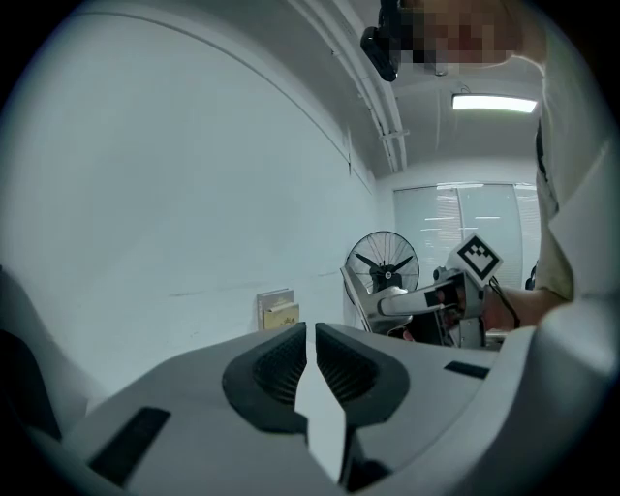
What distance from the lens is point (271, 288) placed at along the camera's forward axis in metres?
0.596

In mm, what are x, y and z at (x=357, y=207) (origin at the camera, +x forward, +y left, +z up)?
(1491, -522, 436)

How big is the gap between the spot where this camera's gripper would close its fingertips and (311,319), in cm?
79.2

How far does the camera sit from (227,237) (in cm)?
45.5

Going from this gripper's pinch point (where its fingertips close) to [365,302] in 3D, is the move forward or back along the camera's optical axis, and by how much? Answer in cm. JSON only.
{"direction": "forward", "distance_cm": 9.5}

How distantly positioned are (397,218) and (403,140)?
1192 mm

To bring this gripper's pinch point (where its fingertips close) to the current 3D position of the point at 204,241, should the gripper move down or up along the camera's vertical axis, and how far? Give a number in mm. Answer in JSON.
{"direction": "up", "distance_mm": 74}

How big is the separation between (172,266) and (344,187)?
1293 mm

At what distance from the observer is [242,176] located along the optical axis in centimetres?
49.5

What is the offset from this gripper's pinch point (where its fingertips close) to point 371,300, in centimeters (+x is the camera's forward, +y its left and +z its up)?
(9.4, -8.6, -2.5)

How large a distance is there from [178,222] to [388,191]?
278.2cm

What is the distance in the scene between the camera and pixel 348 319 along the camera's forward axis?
1261 mm

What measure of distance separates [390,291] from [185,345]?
56.2 cm

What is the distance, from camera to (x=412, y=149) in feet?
6.588

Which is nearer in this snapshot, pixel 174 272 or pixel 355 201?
pixel 174 272

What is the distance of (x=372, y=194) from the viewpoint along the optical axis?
2095 mm

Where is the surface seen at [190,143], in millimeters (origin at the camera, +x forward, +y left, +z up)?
(331, 380, 336)

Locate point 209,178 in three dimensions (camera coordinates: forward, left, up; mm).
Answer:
(399, 325, 229)

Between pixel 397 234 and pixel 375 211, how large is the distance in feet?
3.524

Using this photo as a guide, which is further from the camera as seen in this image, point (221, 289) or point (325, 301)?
point (325, 301)

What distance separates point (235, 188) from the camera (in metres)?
0.476

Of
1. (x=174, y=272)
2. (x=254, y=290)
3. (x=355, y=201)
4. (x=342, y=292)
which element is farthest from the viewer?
(x=355, y=201)

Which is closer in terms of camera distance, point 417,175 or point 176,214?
point 176,214

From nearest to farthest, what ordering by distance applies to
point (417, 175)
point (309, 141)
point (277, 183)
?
point (277, 183), point (309, 141), point (417, 175)

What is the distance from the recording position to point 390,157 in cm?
185.9

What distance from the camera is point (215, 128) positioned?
1.270 ft

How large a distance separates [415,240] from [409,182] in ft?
3.286
